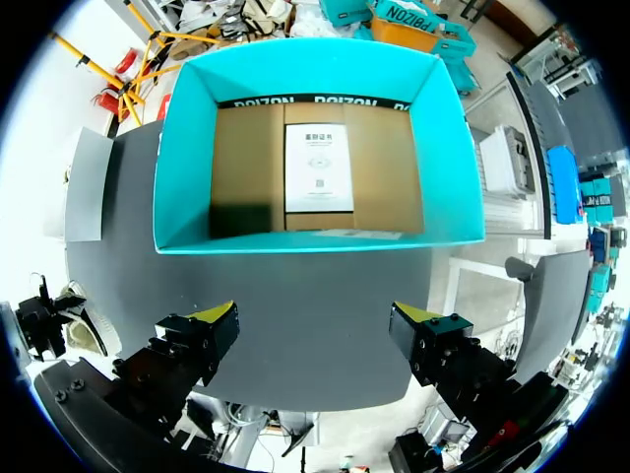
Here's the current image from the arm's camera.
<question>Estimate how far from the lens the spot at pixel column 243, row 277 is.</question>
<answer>13.7 inches</answer>
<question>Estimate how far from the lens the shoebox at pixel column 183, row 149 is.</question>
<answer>9.5 inches</answer>
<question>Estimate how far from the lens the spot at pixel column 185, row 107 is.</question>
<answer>8.8 inches</answer>
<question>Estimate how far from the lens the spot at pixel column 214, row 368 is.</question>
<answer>2.9 inches</answer>
